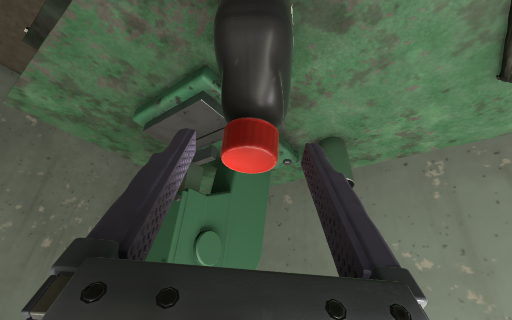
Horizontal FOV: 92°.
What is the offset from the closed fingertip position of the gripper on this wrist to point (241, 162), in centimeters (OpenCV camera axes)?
(-0.6, 1.0, 0.0)

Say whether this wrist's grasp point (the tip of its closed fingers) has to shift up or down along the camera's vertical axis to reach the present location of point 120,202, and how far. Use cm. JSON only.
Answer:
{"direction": "down", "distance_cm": 2.4}

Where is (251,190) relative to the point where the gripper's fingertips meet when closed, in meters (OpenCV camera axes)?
(-0.005, 0.071, 0.335)

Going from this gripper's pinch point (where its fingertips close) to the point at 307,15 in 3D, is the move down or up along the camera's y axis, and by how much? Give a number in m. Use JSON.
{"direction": "up", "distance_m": 0.169}

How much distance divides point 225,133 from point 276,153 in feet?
0.120

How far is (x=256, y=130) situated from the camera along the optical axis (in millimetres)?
155

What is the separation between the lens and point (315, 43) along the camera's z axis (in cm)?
33.5

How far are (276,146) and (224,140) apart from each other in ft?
0.113

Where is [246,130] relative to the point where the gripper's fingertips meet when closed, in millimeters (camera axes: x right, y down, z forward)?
(-2, -10, -14)

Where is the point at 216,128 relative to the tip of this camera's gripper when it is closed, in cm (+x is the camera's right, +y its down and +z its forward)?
(-6.6, -4.7, 26.7)

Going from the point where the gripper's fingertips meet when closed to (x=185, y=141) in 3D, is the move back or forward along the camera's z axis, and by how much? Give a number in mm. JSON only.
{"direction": "back", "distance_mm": 24}

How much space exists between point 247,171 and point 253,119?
40mm

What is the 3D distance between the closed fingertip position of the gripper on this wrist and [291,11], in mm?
99

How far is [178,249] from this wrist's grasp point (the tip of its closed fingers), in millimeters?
234

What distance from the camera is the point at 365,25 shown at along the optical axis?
30.9 cm

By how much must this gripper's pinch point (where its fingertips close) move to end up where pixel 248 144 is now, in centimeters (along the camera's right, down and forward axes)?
(-0.1, -0.1, -1.8)

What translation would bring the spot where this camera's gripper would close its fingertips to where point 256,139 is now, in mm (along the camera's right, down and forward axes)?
(4, -4, -16)

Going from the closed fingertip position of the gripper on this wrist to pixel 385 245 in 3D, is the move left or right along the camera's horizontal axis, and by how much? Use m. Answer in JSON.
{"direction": "right", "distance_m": 0.051}

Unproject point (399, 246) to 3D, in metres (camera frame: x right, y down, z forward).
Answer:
(0.382, 0.230, 0.656)

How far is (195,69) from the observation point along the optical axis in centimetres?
38.7
